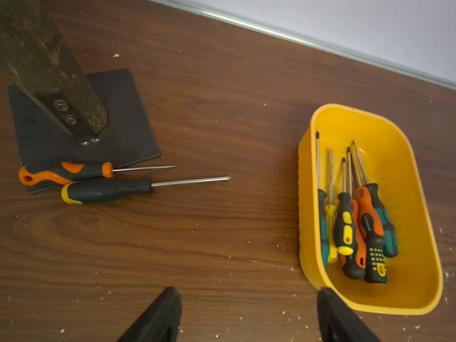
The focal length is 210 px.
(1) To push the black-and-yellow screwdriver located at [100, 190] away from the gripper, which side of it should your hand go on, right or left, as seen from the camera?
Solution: right
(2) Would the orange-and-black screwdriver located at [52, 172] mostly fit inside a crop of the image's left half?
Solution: yes
